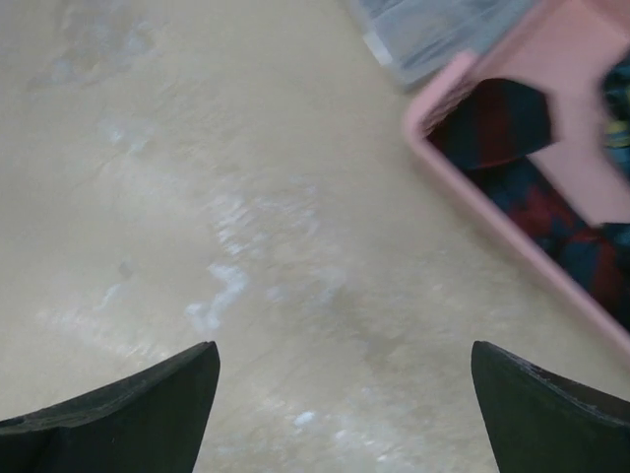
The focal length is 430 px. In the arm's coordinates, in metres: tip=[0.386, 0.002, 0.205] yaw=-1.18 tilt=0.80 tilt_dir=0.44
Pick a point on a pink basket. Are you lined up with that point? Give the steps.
Pink basket: at (574, 34)
Going straight down, the gripper lands at: (357, 304)
Offset right in the image ≈ 0.172 m
Offset up in the image ≈ 0.210 m
Image right, in the arm's axes = (cos(yaw), sin(yaw)) = (cos(-1.18), sin(-1.18)) = (0.381, -0.925)
Image up, in the arm's axes = (-sin(yaw), cos(yaw)) = (0.925, 0.381)
Move = offset right × image right + offset up × image up = 0.172 × (0.381, -0.925) + 0.210 × (0.925, 0.381) = (0.260, -0.079) m
New position = tip + move = (0.386, 0.002) + (0.260, -0.079) = (0.646, -0.077) m
Distance to move = √(0.260² + (-0.079)²) = 0.272 m
Lined up (within 0.02 m)? 0.272 ≥ 0.02, so no
